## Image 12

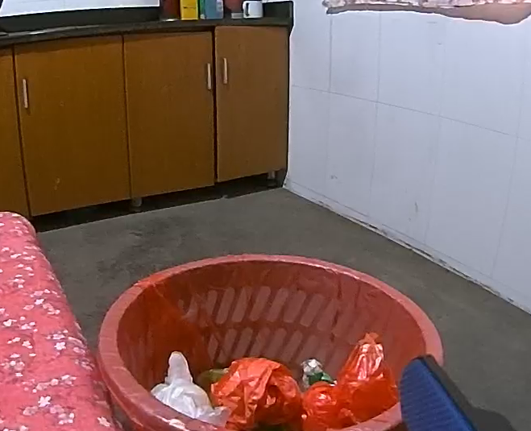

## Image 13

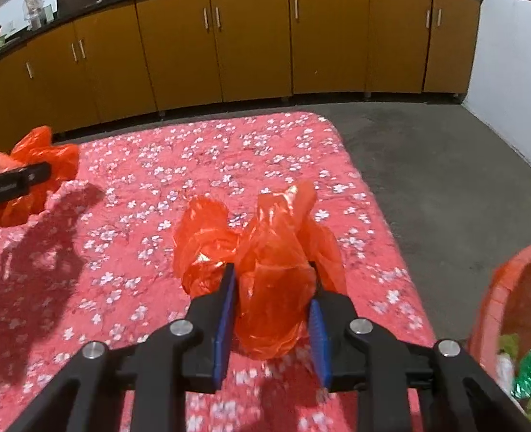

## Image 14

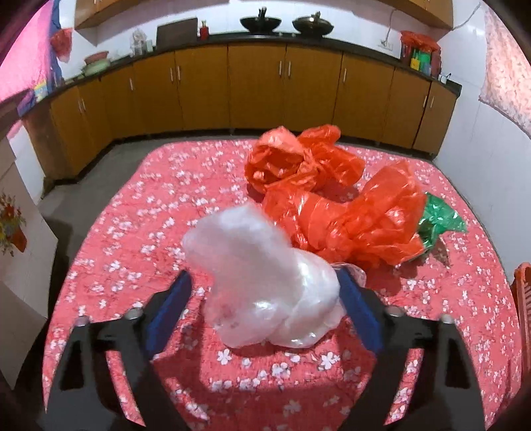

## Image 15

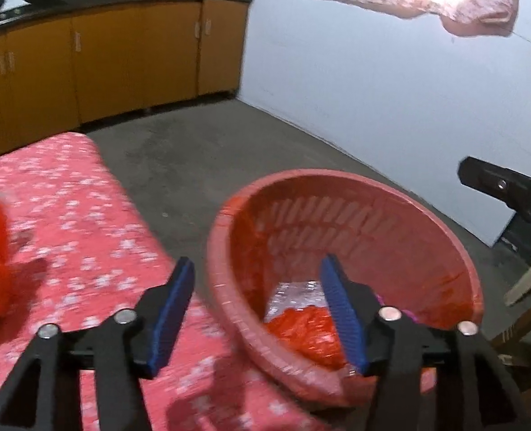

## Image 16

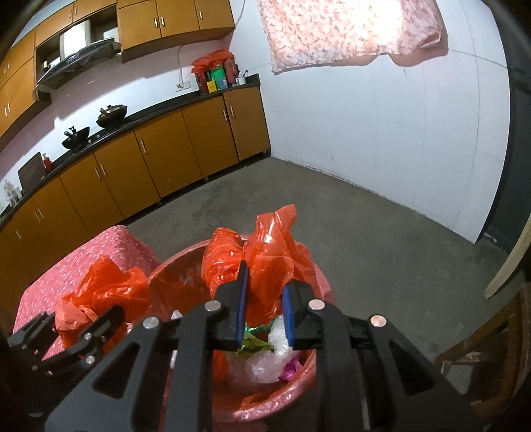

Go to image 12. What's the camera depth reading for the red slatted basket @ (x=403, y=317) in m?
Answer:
0.43 meters
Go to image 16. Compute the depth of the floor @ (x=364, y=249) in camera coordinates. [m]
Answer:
0.87 meters
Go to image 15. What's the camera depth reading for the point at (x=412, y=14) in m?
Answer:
0.86 meters
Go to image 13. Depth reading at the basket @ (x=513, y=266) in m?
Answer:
0.17 meters
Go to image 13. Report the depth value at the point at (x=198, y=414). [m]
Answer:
0.13 meters
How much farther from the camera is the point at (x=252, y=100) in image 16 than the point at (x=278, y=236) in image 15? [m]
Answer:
1.29 meters
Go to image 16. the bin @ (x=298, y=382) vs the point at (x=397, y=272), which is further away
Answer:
the point at (x=397, y=272)
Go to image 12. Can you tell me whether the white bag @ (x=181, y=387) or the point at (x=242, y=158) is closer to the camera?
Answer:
the white bag @ (x=181, y=387)
